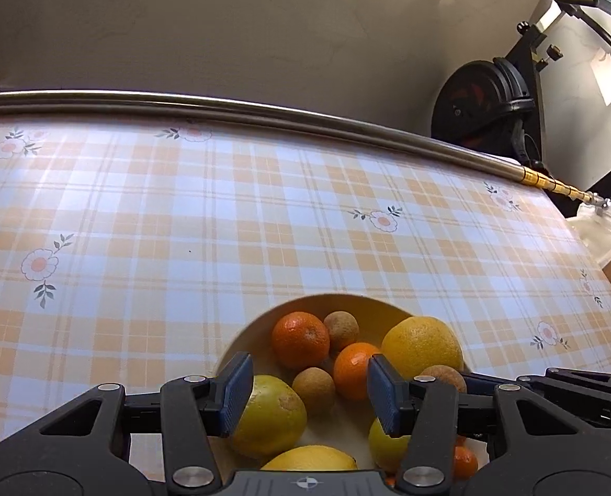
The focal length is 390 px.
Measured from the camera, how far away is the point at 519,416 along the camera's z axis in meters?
0.07

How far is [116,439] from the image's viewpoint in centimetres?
7.0

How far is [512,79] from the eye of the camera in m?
1.08

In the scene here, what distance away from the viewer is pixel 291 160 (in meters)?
0.42

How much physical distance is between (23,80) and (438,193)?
1525 millimetres

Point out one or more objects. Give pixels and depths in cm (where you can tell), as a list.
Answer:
- large yellow-orange citrus (421, 346): 23.2 cm
- orange-and-white checked cloth (148, 240): 29.3 cm
- yellow-green fruit (270, 415): 18.5 cm
- pale round bowl (240, 342)
- exercise bike (499, 99): 113.3 cm
- metal pole (222, 110): 43.0 cm

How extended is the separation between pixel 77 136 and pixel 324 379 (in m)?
0.35

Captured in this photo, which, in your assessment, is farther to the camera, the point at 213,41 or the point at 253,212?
the point at 213,41

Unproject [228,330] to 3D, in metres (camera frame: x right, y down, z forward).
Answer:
(-0.053, 0.056, 0.262)

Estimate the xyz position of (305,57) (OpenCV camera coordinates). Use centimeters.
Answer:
(0.0, -71.7, 135.0)

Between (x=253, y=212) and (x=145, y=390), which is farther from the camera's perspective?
(x=253, y=212)

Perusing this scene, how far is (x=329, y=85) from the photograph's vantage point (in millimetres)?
1457

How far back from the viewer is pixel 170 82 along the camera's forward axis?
1.32 m

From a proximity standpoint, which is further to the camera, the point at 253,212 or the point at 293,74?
the point at 293,74

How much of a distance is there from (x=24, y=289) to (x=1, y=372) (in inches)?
2.62

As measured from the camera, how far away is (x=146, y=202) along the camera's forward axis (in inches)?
12.64

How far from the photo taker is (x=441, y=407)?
84 millimetres

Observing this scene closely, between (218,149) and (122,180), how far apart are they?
11.3cm
